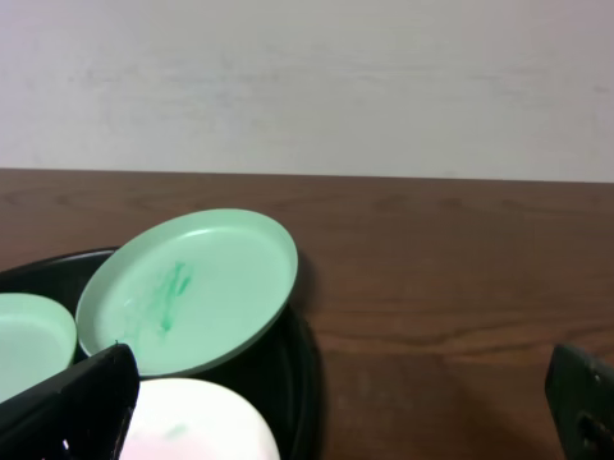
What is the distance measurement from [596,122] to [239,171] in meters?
0.509

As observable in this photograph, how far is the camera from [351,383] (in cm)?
29.9

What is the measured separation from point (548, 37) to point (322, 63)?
28.3 centimetres

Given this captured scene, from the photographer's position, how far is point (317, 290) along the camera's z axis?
15.62 inches

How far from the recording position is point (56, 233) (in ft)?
1.710

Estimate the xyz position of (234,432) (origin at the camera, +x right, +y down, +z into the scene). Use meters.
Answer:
(-0.043, 0.122, 0.252)

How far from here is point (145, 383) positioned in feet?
0.942

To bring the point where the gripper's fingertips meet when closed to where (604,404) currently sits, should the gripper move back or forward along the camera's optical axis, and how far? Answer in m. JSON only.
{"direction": "back", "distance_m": 0.023}

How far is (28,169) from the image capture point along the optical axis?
2.344 ft

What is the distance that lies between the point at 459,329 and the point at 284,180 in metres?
0.362

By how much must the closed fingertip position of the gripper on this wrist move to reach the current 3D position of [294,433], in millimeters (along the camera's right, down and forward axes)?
(-14, 92, 164)

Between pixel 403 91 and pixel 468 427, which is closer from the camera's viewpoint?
pixel 468 427

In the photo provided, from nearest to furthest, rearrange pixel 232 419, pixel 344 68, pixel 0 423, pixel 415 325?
1. pixel 0 423
2. pixel 232 419
3. pixel 415 325
4. pixel 344 68

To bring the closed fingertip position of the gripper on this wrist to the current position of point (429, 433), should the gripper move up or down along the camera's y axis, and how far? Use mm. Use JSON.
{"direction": "down", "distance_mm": 97}

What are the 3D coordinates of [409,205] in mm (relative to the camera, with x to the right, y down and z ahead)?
(136, -33, 537)

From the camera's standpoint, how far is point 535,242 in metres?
0.445

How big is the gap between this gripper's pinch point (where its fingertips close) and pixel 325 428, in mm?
200

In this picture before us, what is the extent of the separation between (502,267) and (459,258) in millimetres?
42

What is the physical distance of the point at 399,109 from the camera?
1.846ft

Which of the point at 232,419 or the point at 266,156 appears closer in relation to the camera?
the point at 232,419

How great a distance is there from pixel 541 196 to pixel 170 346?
49.2 centimetres

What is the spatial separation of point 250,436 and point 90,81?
1.880ft

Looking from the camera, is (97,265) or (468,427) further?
(97,265)

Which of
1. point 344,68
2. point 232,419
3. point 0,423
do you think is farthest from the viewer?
point 344,68

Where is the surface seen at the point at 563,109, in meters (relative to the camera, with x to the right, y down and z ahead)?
(0.341, -0.161, 0.524)

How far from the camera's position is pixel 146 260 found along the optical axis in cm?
40.5

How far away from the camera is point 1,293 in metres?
0.395
